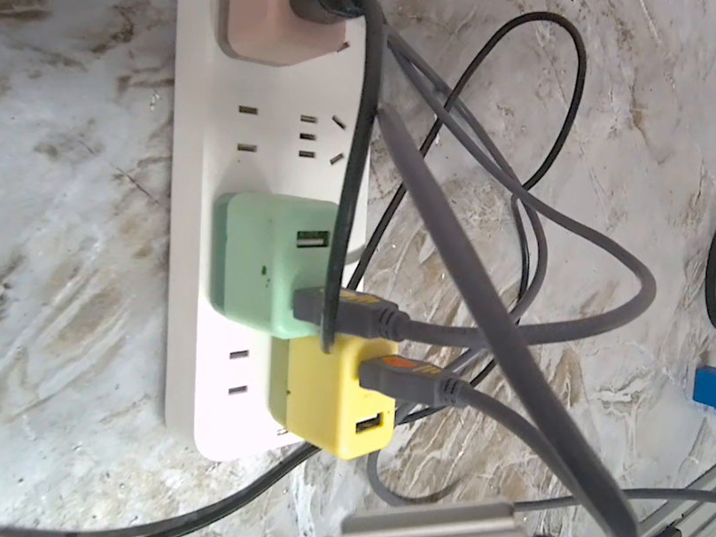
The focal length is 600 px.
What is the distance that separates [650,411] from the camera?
0.513 metres

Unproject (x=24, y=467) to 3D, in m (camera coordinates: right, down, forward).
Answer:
(-0.111, 0.062, 0.222)

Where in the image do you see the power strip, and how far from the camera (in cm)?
(276, 120), 22.7 cm

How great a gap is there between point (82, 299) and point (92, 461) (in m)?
0.057

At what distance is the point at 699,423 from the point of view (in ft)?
1.910

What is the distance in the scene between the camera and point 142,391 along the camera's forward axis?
0.243 meters

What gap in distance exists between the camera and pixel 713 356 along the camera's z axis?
583 millimetres

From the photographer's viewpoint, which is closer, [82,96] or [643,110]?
[82,96]

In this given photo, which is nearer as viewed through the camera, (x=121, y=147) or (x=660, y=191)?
(x=121, y=147)

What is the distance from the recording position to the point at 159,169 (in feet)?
0.766

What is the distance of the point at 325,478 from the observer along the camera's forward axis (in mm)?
301

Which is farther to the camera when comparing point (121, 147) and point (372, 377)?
point (121, 147)

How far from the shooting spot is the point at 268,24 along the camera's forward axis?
0.173 metres

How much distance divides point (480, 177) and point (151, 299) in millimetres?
189

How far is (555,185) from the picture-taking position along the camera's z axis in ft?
1.257

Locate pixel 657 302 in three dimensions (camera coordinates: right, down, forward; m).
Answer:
(0.265, 0.028, 0.498)

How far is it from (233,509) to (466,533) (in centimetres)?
20.7

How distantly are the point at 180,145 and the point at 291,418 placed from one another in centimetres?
10.1
